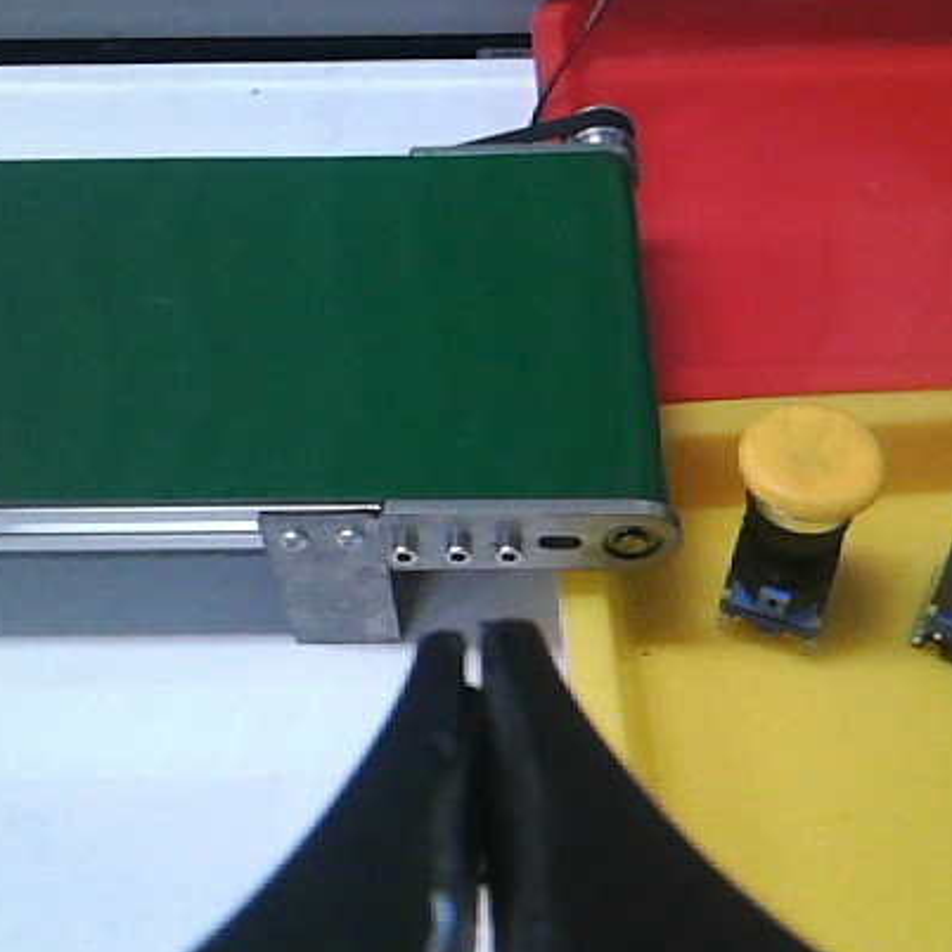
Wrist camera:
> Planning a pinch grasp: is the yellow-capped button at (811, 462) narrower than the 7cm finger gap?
Yes.
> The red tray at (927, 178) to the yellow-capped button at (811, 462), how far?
The actual distance between the red tray at (927, 178) and the yellow-capped button at (811, 462) is close to 24.1cm.
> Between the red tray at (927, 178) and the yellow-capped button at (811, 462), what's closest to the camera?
Of the red tray at (927, 178) and the yellow-capped button at (811, 462), the lower depth value goes to the yellow-capped button.
